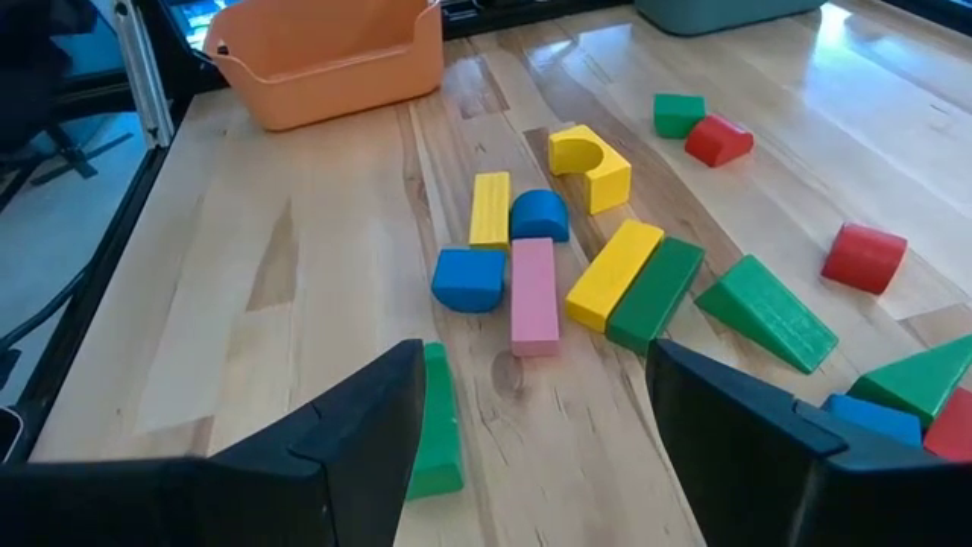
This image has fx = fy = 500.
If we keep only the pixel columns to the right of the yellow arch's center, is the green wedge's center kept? Yes.
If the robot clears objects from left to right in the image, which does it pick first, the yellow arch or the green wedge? The yellow arch.
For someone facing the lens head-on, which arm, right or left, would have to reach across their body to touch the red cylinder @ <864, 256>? Right.
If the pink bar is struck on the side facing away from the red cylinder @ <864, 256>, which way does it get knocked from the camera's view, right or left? Right.
